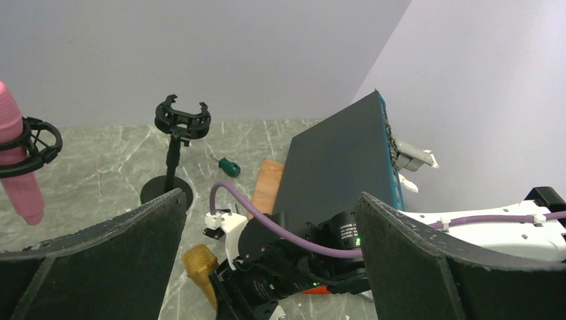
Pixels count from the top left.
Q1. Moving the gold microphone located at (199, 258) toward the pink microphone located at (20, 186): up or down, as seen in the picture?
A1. Up.

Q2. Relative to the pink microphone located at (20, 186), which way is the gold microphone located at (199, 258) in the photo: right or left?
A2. Right.

